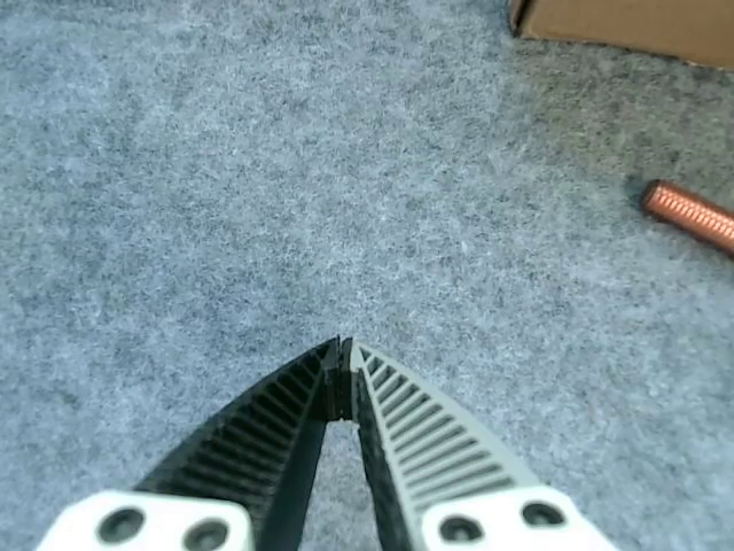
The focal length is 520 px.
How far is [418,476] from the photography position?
8.3cm

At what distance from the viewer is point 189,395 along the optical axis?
0.462ft

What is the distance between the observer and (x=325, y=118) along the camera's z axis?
0.486 ft

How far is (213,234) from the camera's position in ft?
0.478

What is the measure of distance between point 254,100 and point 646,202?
0.112m

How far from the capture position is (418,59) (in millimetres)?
149

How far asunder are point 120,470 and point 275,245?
73 millimetres

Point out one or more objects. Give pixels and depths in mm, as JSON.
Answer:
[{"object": "grey carpeted table", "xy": [228, 172], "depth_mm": 147}]

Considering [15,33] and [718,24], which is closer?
[718,24]

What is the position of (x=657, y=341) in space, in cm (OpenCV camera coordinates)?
(7.8, 1.8, 13.8)

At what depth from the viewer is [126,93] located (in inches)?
5.93

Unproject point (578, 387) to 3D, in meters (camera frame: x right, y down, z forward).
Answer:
(0.056, 0.030, 0.138)

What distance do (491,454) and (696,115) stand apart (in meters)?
0.118

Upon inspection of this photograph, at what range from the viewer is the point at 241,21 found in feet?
0.500

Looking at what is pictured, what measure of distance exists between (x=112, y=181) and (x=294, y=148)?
2.07 inches

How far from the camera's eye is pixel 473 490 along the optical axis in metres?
0.080
